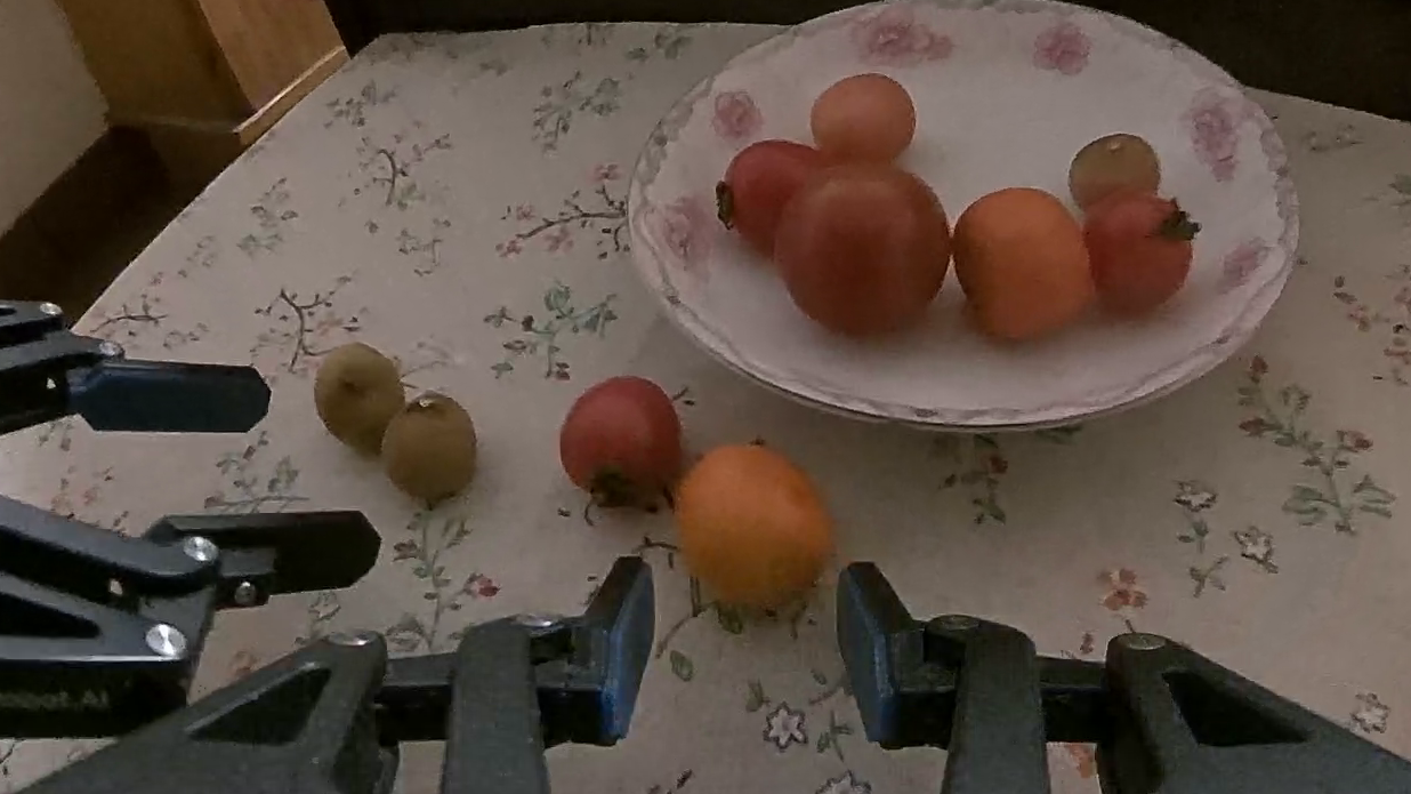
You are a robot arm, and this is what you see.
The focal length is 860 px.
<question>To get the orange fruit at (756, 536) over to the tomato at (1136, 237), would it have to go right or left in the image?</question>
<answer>Right.</answer>
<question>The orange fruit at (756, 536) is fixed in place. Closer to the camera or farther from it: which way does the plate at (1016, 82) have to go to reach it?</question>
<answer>Closer.</answer>
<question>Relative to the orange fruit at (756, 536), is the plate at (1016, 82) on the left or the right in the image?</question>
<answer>Right.</answer>
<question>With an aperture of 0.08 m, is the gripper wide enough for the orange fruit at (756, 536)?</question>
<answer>Yes.</answer>
